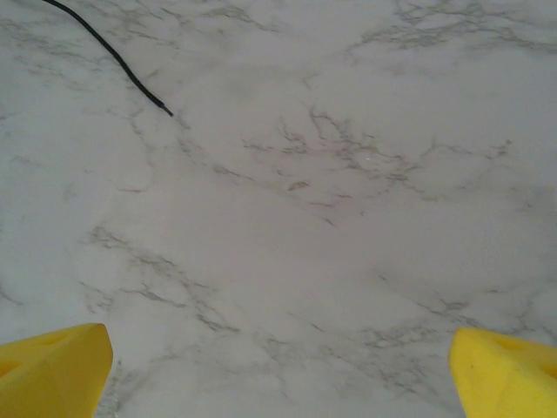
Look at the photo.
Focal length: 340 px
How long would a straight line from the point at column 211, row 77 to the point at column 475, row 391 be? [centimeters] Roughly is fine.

roughly 26 centimeters

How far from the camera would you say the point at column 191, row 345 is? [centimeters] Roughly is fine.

The camera is 22 centimeters from the point at column 191, row 345.

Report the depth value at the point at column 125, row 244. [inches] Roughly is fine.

About 9 inches from the camera.

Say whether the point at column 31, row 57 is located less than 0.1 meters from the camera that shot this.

No

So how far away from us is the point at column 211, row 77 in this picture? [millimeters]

Roughly 269 millimeters.

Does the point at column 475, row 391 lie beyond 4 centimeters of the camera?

Yes

